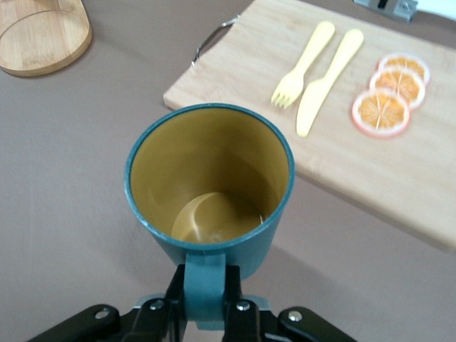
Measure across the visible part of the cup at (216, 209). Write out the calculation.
Physical size ≈ 6.7 cm
Endpoints: (156, 240), (294, 171)
Apparent size = √((294 - 156)² + (240 - 171)²) = 154 px
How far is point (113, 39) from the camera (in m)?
0.43
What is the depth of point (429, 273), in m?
0.26
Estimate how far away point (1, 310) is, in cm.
26.5
